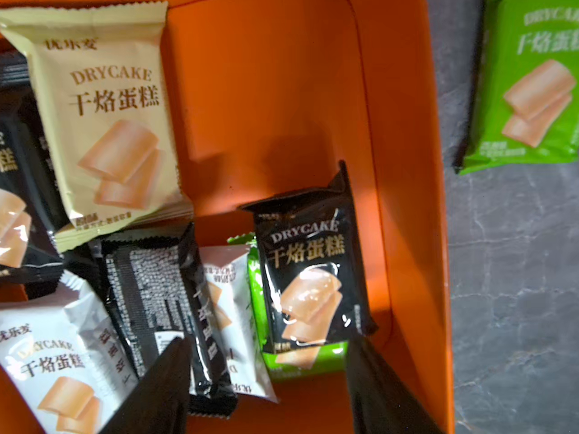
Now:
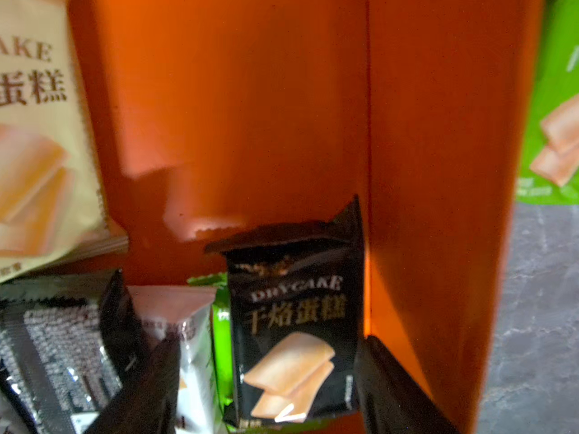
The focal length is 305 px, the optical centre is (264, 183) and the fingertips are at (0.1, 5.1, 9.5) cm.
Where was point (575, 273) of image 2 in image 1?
[578, 232]
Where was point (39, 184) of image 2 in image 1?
[142, 160]
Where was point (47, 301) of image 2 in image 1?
[145, 242]
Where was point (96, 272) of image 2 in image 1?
[175, 227]
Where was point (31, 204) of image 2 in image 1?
[137, 173]
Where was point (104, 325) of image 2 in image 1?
[181, 261]
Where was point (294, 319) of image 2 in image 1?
[306, 256]
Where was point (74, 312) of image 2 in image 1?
[162, 251]
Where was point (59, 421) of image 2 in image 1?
[146, 336]
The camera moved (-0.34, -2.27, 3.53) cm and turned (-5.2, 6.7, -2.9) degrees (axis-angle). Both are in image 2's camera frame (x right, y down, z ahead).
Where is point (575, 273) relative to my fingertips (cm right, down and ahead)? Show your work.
Match in image 1: (578, 232)
Lens distortion: small
With the camera's turn undone = (578, 232) rotated by (5.2, -6.7, 2.9) degrees = (507, 214)
Shift in x = 507 - 575 = -68 px
Pixels from centre = 507 - 264 = 243 px
Depth = (focal length * move right - pixels from centre * move ahead) / shift = (305 * (-0.34) - 243 * 3.53) / (-68) = (-103.7 - 857.79) / (-68) = -961.49 / (-68) = 14.1 cm
Right of the camera ≈ 14.4 cm
Down from the camera ≈ 3.9 cm
From the fingertips = (right, down, depth) - fingertips = (14.4, 3.9, 14.1) - (0.1, 5.1, 9.5) = (14.3, -1.2, 4.6) cm
Would closing now pinch that exact spot? no
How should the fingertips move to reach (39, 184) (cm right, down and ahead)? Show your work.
Match in image 1: (142, 160)
Lens distortion: small
With the camera's turn undone = (142, 160) rotated by (5.2, -6.7, 2.9) degrees = (99, 122)
Shift in y = 122 - 184 = -62 px
Pixels from centre = 122 - 183 = -61 px
Depth = (focal length * move down - pixels from centre * move ahead) / shift = (305 * (-2.27) - (-61) * 3.53) / (-62) = (-692.35 - (-215.33)) / (-62) = -477.02 / (-62) = 7.7 cm
Right of the camera = (x - centre x) * depth / focal length = (39 - 264) * 7.7 / 305 = -5.7 cm
Down from the camera = (y - centre y) * depth / focal length = (184 - 183) * 7.7 / 305 = 0.0 cm
From the fingertips = (right, down, depth) - fingertips = (-5.7, 0.0, 7.7) - (0.1, 5.1, 9.5) = (-5.8, -5.1, -1.8) cm
Would closing now pinch that exact spot? no
